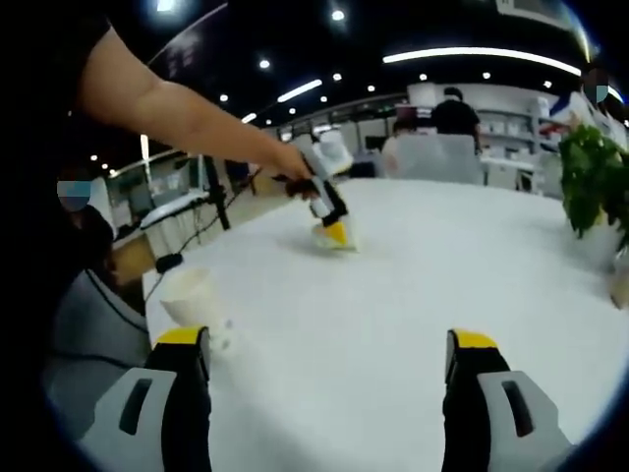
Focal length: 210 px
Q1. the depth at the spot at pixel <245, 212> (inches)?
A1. 170.3 inches

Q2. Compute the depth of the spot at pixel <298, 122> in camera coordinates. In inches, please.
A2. 223.0 inches

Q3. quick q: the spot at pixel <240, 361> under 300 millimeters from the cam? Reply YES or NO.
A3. YES

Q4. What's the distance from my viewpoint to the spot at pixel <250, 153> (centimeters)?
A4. 29.8 centimeters

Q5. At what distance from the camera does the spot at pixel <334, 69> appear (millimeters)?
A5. 3327 millimeters

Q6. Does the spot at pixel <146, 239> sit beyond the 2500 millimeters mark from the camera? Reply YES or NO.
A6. NO

